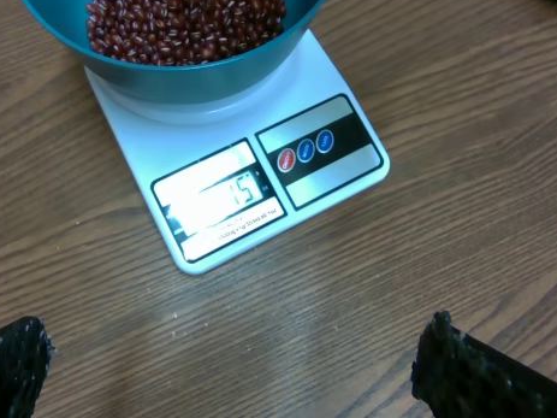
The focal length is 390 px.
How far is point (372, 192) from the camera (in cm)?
26.3
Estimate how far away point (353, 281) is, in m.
0.246
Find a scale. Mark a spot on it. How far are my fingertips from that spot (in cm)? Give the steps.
Where the fingertips would meet: pixel (235, 340), depth ≈ 9.5 cm
Scale: pixel (250, 159), depth ≈ 24.7 cm
Forward = object depth − fingertip depth = 24.7 − 9.5 = 15.2 cm
Right of the fingertips ≈ 0.8 cm
Down from the fingertips ≈ -6.1 cm
Total distance = √(forward² + right² + down²) = √(15.2² + 0.8² + (-6.1)²) = 16.4 cm
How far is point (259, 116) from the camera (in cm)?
25.2
